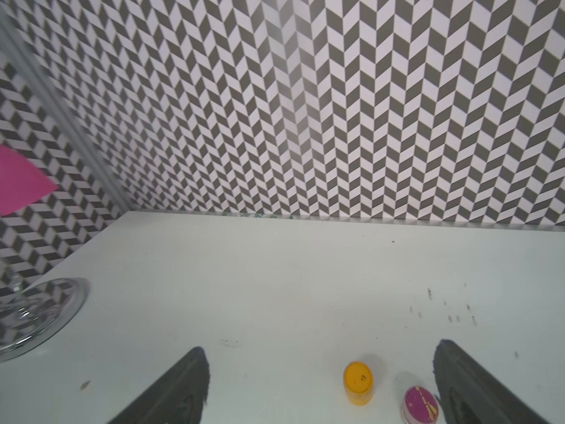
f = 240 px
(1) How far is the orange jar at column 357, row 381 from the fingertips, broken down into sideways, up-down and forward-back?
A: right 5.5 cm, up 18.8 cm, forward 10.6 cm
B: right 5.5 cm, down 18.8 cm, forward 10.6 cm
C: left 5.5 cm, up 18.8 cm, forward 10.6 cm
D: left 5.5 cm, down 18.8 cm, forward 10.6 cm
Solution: B: right 5.5 cm, down 18.8 cm, forward 10.6 cm
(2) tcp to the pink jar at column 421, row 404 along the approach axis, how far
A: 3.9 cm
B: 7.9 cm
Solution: B: 7.9 cm
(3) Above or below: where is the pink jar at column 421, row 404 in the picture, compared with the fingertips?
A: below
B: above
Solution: A: below
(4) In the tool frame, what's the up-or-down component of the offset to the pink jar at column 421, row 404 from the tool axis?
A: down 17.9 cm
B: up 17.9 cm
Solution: A: down 17.9 cm
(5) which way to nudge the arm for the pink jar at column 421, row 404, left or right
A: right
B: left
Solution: A: right
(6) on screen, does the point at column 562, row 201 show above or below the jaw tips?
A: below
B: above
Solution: B: above
